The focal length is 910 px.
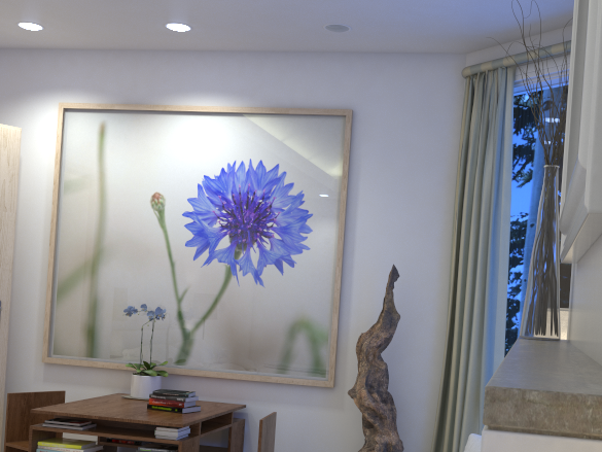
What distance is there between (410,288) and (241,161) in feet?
3.77

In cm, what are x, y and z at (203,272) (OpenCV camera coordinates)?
(-53, 25, 498)

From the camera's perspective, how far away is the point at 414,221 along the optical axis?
473 centimetres

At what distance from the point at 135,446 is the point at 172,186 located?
1.41 m

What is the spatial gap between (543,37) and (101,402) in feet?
9.15

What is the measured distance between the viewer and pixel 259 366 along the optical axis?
486cm

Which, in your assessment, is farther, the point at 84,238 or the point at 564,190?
the point at 84,238

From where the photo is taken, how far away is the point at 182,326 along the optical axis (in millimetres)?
4983

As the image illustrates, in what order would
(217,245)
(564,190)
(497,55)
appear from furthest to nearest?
(217,245), (497,55), (564,190)

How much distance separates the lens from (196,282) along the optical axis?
4.99 m

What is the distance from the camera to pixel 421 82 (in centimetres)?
479

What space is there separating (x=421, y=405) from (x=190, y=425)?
1.21 metres

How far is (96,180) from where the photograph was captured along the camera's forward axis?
5.19 meters

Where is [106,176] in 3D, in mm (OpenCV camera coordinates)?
(-1078, -269, 5175)

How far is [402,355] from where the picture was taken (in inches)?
184

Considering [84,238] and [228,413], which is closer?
[228,413]

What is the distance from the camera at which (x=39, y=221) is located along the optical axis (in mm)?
5266

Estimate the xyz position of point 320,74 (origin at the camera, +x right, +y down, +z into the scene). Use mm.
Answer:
(107, -798, 4935)

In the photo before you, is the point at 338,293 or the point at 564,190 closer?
the point at 564,190

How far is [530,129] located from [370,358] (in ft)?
4.47

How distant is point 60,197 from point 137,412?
1.52 m

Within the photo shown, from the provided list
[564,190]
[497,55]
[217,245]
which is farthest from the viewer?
[217,245]

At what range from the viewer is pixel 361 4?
412 cm
